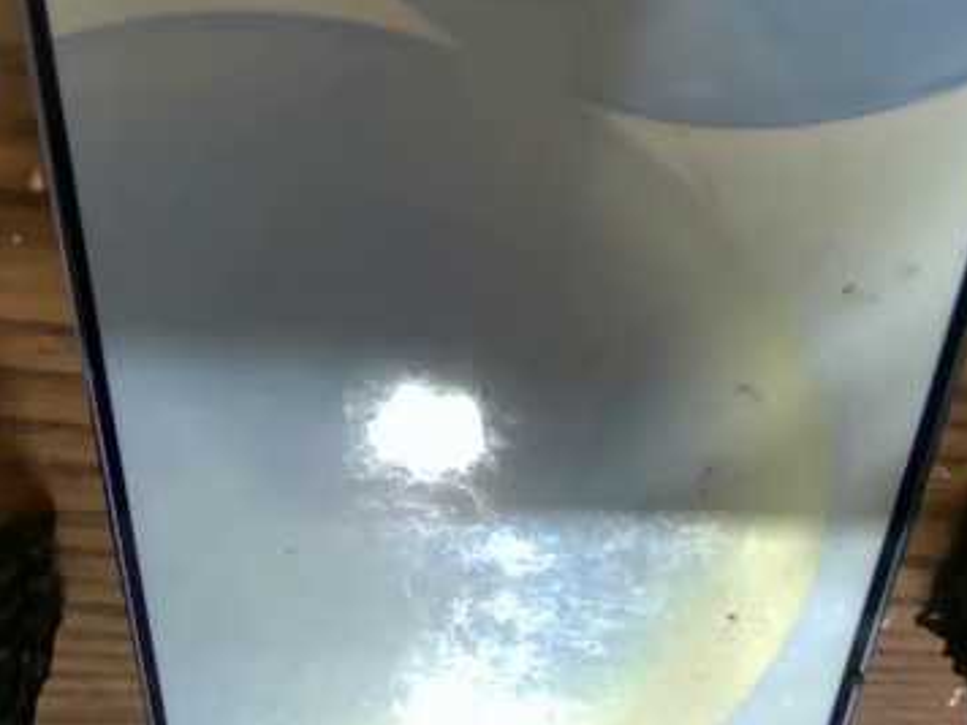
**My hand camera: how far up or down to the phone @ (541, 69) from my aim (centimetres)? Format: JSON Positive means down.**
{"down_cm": -5.5}

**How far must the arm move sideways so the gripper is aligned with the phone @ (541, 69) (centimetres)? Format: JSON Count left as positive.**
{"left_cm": -0.6}

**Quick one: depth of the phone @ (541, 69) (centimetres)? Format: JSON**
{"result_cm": 7.0}

